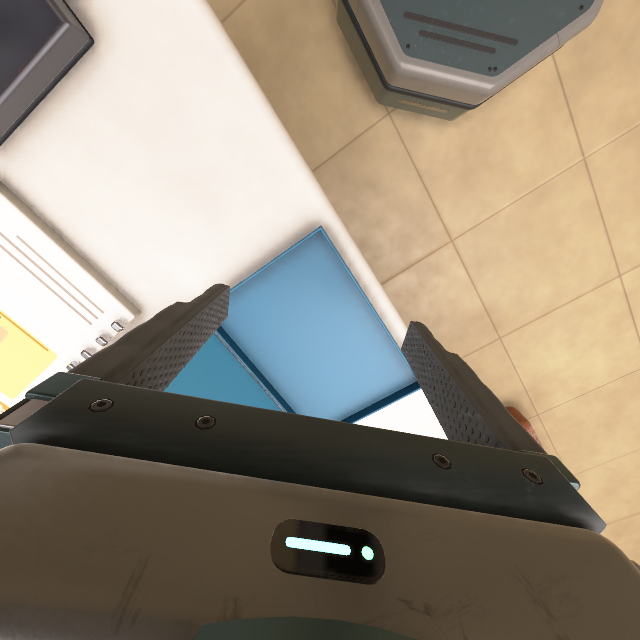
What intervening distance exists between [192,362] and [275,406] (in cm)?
11.2

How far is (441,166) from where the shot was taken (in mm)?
927

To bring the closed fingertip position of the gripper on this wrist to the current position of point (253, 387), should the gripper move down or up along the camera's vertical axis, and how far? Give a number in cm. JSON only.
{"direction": "down", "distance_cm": 7.9}

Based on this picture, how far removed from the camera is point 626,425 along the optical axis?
129.2 cm

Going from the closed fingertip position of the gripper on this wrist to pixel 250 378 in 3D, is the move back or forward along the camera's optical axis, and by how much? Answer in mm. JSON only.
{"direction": "forward", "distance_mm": 126}

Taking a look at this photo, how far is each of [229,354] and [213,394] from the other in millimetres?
46

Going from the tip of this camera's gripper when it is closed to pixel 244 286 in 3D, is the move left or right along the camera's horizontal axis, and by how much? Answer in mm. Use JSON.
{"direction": "left", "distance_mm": 81}

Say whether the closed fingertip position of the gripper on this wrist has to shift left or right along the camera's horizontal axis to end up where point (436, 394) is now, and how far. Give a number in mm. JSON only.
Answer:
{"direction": "right", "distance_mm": 62}

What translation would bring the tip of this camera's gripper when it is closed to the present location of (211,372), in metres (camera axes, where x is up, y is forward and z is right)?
(-0.056, 0.094, -0.113)

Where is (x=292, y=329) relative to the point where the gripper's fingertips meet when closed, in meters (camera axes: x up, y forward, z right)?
(-0.012, 0.124, -0.031)

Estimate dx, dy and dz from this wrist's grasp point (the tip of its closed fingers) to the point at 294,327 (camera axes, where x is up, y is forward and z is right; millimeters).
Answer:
(-10, 123, -28)

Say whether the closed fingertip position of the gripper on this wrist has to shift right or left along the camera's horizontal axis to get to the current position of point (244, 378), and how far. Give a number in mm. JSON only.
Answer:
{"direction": "left", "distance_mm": 85}

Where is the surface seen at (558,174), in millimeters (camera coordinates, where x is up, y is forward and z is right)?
(468, 931, 768)

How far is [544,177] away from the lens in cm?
93.5

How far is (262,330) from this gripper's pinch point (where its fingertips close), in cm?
14.1

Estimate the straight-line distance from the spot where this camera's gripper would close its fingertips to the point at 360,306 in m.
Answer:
0.12

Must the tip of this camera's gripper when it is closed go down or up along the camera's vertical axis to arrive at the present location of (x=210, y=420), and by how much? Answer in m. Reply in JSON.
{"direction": "down", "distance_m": 0.025}

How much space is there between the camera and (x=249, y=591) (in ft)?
0.13

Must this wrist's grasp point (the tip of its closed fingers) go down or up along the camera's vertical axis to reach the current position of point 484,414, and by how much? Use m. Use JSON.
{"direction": "down", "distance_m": 0.039}
